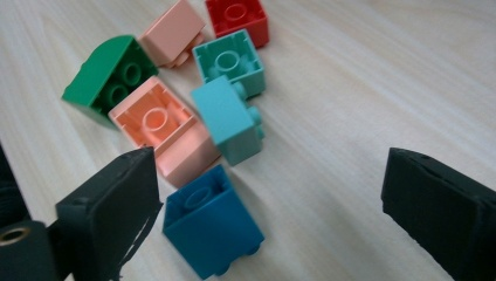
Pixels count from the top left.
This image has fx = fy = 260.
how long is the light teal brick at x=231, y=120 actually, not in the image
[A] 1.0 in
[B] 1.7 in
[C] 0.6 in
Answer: B
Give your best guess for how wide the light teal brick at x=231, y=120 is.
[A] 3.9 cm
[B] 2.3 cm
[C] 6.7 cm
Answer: B
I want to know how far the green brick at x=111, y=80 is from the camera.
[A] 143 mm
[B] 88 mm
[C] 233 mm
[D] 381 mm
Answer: A
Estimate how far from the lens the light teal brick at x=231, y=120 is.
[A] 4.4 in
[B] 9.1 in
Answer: A
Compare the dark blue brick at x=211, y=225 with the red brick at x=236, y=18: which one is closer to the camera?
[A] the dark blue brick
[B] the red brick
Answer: A
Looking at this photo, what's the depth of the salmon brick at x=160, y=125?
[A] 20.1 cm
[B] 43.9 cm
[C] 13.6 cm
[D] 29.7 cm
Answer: C
